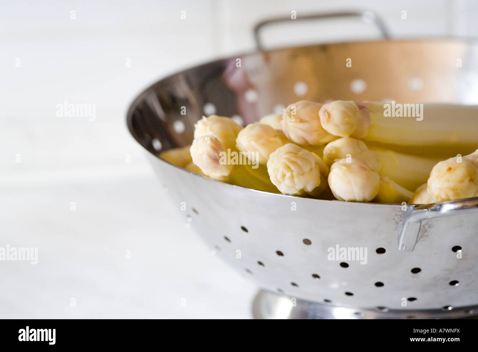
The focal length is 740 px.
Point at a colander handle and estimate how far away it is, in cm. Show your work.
Position in the image: (345, 14)
Edges: (253, 27), (380, 18)
Span in pixels = √((380 - 253)² + (27 - 18)²) = 127 px
True span ≈ 7.7 cm
Distance = focal length × true span / span in pixels = 740 × 7.7 / 127 = 44.9 cm
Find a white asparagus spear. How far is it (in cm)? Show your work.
Position in the image: (382, 161)
Edges: (325, 145), (428, 173)
Span in pixels = √((428 - 325)² + (173 - 145)²) = 107 px
True span ≈ 4.6 cm
Distance = focal length × true span / span in pixels = 740 × 4.6 / 107 = 31.8 cm
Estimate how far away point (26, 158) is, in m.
0.53
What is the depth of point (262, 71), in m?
0.44
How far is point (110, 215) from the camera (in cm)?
48.0
